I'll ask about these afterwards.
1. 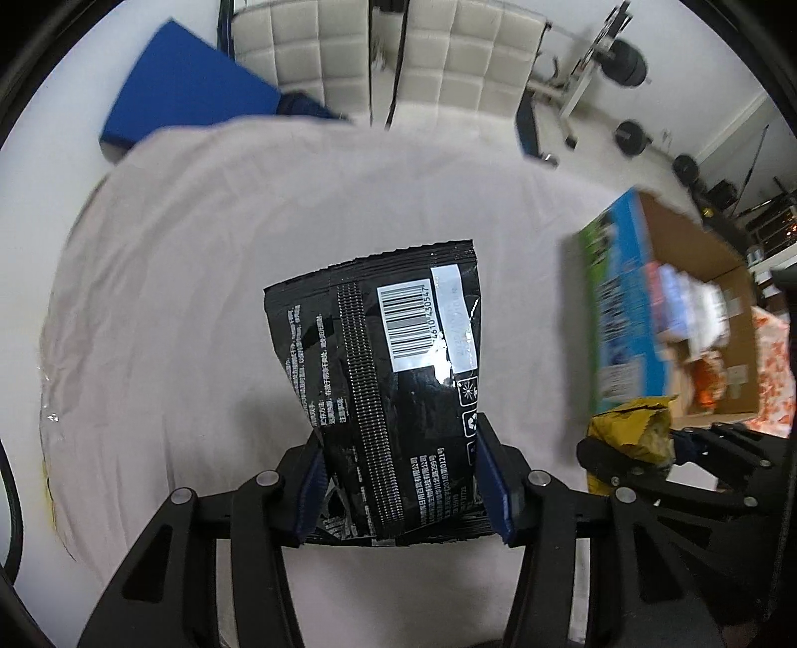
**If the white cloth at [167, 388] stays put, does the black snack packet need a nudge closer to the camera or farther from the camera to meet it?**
farther

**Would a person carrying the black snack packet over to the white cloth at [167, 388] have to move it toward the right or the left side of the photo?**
left

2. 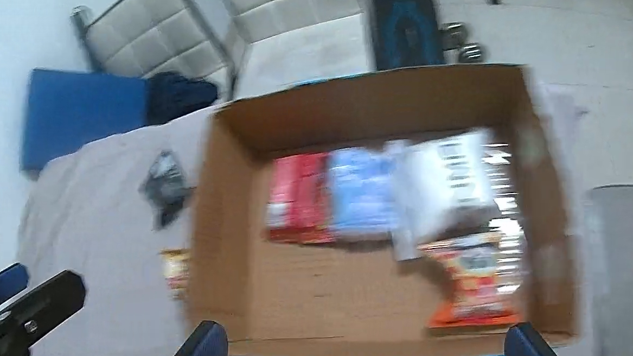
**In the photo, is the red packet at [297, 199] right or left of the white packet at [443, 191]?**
left

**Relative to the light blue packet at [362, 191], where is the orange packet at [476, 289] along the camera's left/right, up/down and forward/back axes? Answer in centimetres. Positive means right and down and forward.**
(+10.1, +9.0, -5.9)

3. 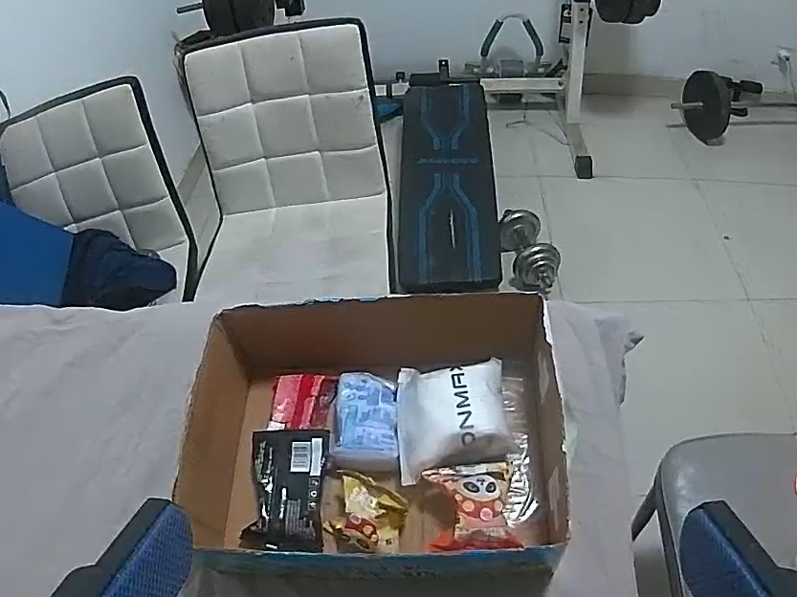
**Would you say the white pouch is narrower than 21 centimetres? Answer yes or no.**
yes

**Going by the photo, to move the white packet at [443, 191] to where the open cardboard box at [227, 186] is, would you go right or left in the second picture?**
left

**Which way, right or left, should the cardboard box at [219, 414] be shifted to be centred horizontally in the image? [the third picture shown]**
right

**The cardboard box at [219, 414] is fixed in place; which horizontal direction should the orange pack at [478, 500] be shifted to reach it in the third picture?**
left

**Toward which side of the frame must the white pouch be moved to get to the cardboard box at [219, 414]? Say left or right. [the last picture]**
left

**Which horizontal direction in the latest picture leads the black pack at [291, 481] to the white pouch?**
right

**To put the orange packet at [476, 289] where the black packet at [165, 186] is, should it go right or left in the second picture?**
left

